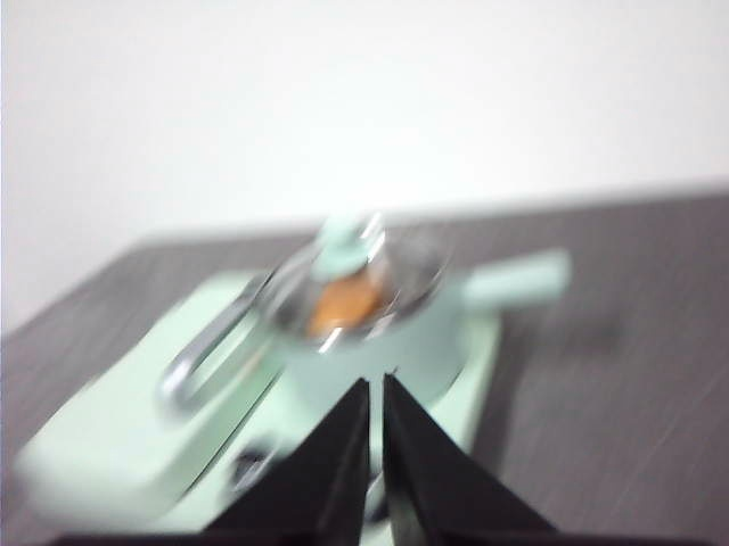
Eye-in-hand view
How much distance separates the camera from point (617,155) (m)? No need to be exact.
I'd say 0.68m.
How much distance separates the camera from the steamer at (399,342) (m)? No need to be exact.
I'd say 0.36m.
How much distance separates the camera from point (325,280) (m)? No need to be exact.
I'd say 0.42m.
